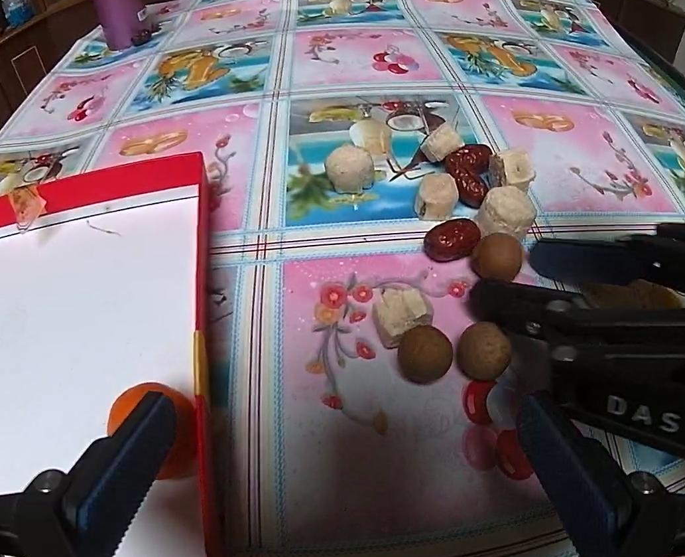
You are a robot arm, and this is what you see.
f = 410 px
Q1. Depth estimate for the spot at x=567, y=8, please. Answer in centimetres. Roughly is fine. Return JSON.
A1. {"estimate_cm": 43}

Q2. How far does the camera sit from the spot at x=406, y=488 (centimetres)? Roughly is fine. Return JSON.
A2. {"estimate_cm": 13}

Q3. The spot at x=560, y=176 and the spot at x=257, y=419: which of them is farther from the lens? Return JSON.
A3. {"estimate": "spot at x=560, y=176"}

Q4. which of the spot at x=617, y=351 and the spot at x=393, y=407 does the camera see from farther away
Return JSON.
A4. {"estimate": "spot at x=393, y=407"}

Q5. The spot at x=663, y=170 — depth (centimetres)? Roughly is fine. Return JSON.
A5. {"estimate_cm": 24}

Q6. In three-dimensional space, how far apart are the spot at x=257, y=419 and the spot at x=663, y=170 (centimetres)? Roughly is fine. Return JSON.
A6. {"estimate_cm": 33}

Q7. What is the distance between the spot at x=560, y=176 and the spot at x=393, y=407, measured point to point (centimetres)? Roughly is fine. Return JSON.
A7. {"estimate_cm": 18}

